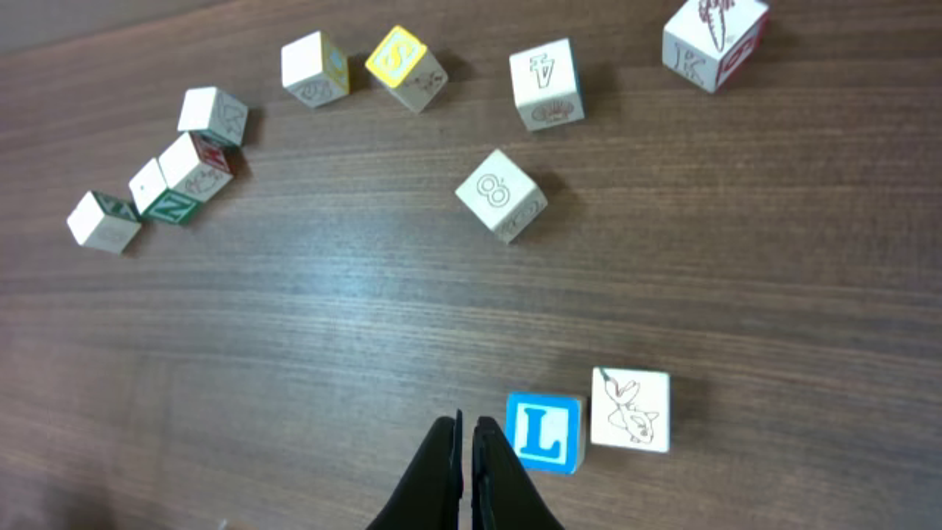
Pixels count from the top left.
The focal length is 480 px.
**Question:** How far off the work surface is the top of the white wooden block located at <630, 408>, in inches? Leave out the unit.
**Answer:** 1.2

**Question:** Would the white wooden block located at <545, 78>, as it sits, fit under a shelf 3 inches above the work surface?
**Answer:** Yes

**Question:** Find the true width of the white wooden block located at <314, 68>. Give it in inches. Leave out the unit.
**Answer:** 1.7

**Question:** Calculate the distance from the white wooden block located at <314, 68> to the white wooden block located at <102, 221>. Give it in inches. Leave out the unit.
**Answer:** 7.7

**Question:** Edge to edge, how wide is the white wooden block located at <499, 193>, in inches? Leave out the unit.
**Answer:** 1.5

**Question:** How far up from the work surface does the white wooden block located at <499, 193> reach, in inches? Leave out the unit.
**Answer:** 1.3

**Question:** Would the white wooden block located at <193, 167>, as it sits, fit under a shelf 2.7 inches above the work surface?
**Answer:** Yes

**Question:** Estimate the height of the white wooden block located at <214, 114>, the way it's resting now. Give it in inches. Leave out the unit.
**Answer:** 1.2

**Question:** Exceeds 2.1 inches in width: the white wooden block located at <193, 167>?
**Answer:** No

